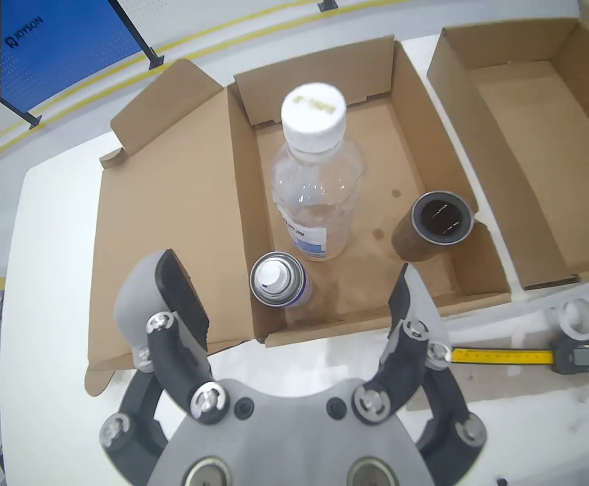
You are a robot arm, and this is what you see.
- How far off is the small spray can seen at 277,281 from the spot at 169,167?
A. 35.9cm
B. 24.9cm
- B.
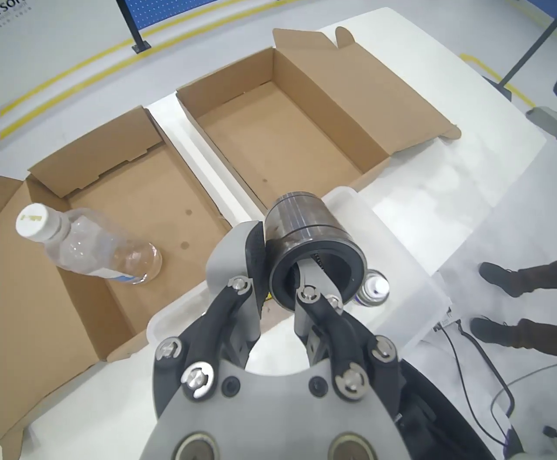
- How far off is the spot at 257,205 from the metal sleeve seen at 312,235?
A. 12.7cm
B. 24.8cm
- B.
